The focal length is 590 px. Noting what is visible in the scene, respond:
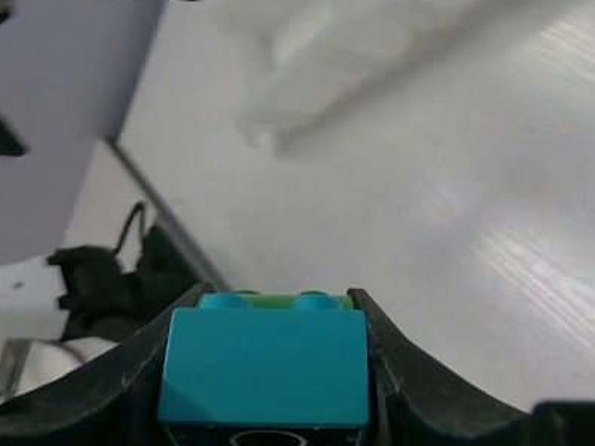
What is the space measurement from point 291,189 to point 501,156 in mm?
206

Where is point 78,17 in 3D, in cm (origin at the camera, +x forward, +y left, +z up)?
(70.9, 26.4, 24.9)

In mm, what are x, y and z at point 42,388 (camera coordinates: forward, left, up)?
(83, 36, -24)

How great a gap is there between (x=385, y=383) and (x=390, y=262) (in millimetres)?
374

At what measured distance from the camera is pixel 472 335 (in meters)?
0.401

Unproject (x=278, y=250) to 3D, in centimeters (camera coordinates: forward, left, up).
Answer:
(54.9, 1.8, -2.6)

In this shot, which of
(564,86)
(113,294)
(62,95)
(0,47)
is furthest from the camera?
(62,95)

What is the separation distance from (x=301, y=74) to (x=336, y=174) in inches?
3.83

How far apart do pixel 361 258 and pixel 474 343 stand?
116mm

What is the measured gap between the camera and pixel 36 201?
821 millimetres

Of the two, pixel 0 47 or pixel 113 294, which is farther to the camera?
pixel 0 47

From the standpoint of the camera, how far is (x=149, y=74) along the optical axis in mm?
739

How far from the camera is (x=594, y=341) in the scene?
13.55 inches

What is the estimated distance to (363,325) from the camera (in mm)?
94

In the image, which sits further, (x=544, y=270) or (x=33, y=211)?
(x=33, y=211)

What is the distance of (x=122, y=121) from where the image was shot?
0.820 metres

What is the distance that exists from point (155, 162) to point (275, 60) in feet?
0.778

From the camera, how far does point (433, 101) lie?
432 millimetres

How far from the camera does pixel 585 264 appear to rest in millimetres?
350

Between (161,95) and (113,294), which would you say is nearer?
(113,294)

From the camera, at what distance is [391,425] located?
67 millimetres

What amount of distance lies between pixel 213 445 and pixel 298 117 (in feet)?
1.434

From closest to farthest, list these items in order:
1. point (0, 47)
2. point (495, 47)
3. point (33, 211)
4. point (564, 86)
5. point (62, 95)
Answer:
point (564, 86) → point (495, 47) → point (0, 47) → point (62, 95) → point (33, 211)
